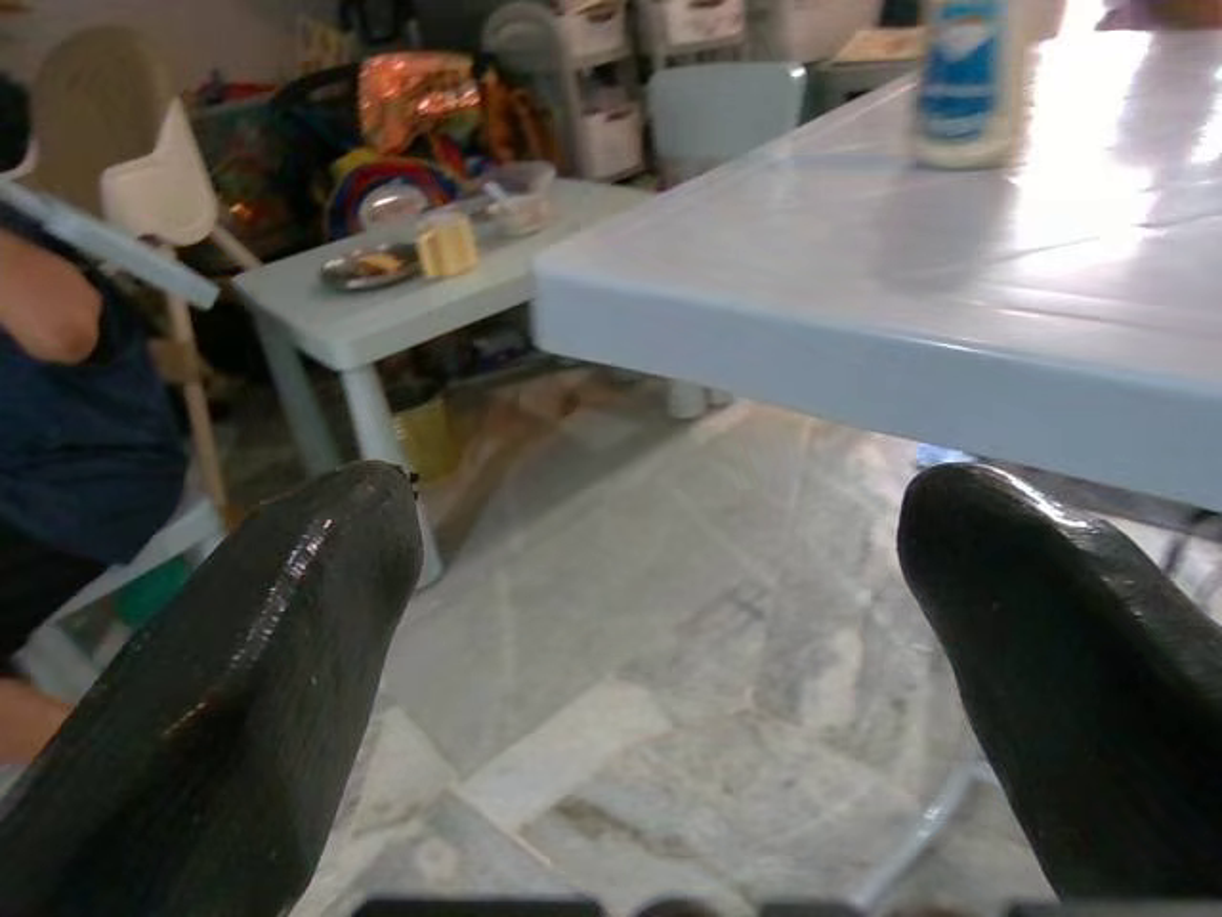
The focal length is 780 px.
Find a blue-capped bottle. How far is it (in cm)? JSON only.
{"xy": [969, 96], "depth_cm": 40.4}
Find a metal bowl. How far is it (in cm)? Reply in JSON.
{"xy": [367, 268], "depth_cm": 123.8}
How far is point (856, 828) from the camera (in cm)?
91.2
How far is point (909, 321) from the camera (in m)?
0.293
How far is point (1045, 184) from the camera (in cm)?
40.7
